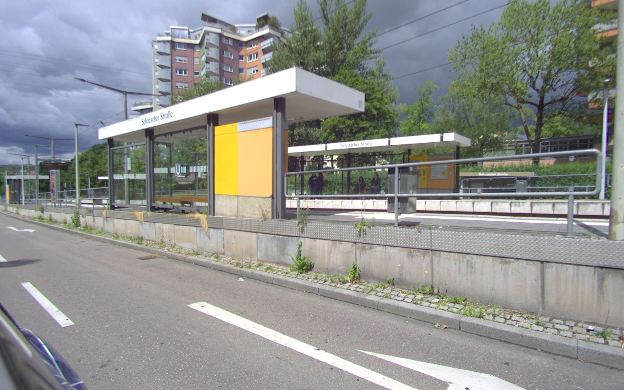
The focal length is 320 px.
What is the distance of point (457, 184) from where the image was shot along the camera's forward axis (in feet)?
47.8

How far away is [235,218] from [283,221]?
1.54 metres

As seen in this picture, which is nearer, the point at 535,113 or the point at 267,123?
the point at 267,123

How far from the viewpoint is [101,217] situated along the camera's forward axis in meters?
13.1

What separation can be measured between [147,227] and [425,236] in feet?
28.9

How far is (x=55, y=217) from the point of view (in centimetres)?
1871

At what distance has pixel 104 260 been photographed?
307 inches

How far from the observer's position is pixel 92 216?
541 inches

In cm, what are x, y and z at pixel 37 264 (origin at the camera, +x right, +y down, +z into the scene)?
(-624, 158, 751)

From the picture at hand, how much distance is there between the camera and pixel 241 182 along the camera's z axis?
6972mm

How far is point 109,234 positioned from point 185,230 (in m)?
5.53

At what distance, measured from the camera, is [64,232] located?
1462 centimetres

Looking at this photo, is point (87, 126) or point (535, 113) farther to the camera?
point (535, 113)

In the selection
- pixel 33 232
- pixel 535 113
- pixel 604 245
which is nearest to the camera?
pixel 604 245

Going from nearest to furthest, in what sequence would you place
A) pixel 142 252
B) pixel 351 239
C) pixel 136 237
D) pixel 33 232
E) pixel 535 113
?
pixel 351 239 < pixel 142 252 < pixel 136 237 < pixel 33 232 < pixel 535 113

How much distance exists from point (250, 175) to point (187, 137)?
250 inches

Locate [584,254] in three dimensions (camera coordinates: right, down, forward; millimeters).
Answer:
(2771, 593, 3237)

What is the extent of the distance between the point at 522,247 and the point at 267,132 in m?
4.58

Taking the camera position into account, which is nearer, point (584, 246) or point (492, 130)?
point (584, 246)

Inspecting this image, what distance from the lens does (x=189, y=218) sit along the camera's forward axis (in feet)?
27.6

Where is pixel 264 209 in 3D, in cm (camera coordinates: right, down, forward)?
(-85, 30, 649)

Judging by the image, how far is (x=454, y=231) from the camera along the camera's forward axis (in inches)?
161

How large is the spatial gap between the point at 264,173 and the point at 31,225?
20.7 m
